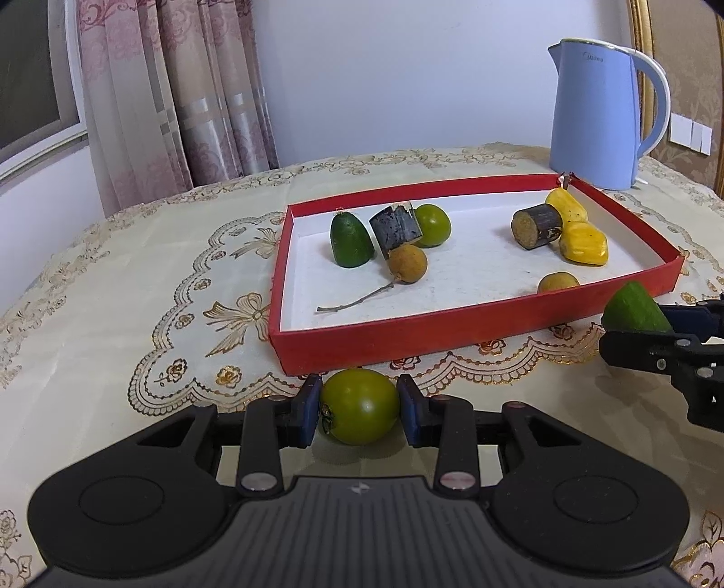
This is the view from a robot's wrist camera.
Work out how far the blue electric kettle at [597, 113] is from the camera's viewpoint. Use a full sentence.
From the lens, the blue electric kettle at [597, 113] is about 34.1cm away.
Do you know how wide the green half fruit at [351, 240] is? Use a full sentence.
The green half fruit at [351, 240] is roughly 3.0cm across.
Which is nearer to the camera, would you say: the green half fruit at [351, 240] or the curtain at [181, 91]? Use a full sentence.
Between the green half fruit at [351, 240] and the curtain at [181, 91], the lens is nearest to the green half fruit.
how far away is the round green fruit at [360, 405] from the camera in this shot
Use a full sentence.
The range from the camera to the round green fruit at [360, 405] is 13.0cm.
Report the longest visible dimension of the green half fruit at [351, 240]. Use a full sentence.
Measured end to end, the green half fruit at [351, 240] is approximately 4.5cm.
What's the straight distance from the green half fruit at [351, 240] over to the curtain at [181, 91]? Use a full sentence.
The straight-line distance between the green half fruit at [351, 240] and the curtain at [181, 91] is 80.8cm.
